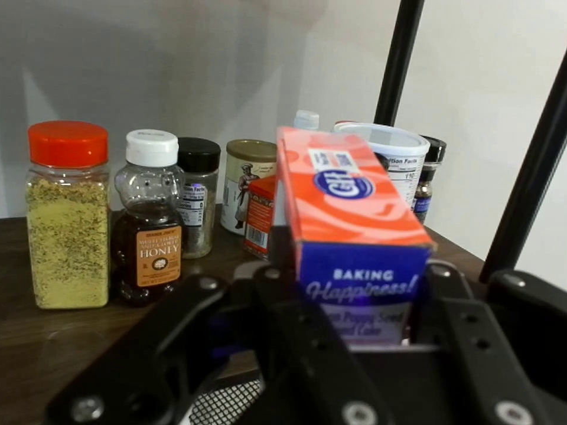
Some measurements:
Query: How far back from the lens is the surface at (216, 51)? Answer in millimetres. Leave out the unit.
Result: 620
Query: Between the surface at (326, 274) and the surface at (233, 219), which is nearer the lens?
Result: surface at (326, 274)
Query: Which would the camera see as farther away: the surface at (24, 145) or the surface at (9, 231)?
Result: surface at (24, 145)
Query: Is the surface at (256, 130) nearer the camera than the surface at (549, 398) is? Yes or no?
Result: no
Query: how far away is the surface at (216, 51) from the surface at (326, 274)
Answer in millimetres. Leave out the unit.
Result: 568
